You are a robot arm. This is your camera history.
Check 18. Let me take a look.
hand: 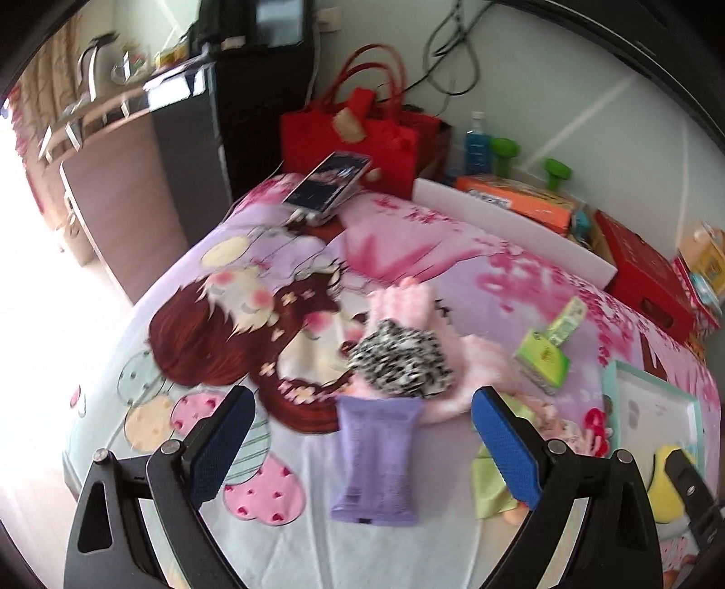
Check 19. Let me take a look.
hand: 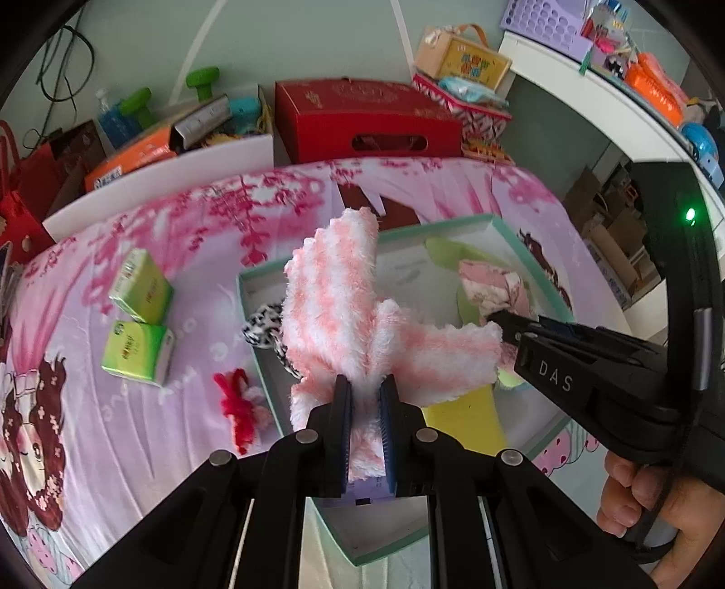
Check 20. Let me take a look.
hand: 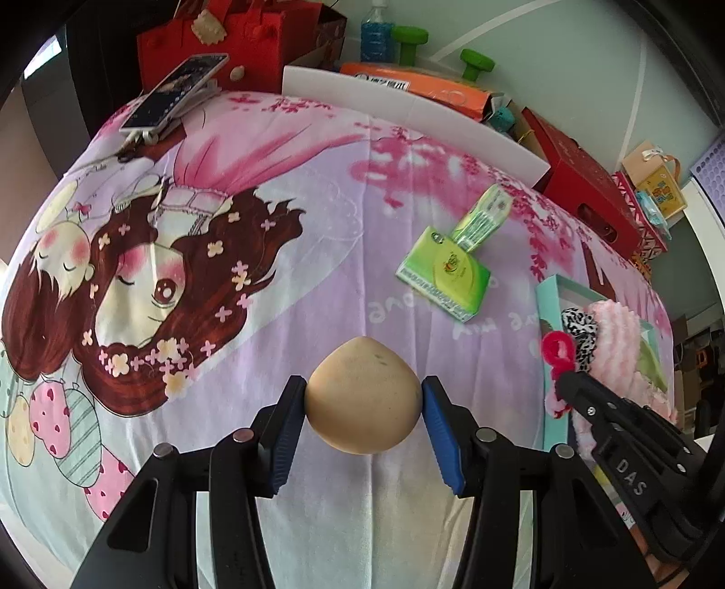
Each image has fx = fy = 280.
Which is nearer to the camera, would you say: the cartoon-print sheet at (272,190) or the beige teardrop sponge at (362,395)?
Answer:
the beige teardrop sponge
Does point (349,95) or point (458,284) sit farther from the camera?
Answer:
point (349,95)
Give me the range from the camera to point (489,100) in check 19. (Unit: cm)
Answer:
44.8 centimetres
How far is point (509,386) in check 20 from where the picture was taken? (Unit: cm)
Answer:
19.0 centimetres
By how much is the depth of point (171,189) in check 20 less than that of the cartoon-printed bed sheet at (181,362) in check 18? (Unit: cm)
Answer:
4.7 centimetres
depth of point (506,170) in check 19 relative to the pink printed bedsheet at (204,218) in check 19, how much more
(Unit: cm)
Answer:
15.8 centimetres
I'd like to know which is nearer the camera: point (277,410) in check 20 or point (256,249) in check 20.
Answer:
point (277,410) in check 20
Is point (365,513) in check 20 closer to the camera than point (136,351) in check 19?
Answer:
yes
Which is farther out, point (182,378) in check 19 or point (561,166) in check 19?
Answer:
point (561,166) in check 19
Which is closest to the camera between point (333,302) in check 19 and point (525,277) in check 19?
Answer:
point (333,302) in check 19
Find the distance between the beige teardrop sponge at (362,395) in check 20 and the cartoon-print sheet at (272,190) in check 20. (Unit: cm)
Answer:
18.3 centimetres
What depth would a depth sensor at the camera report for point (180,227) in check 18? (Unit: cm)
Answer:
73.1 centimetres
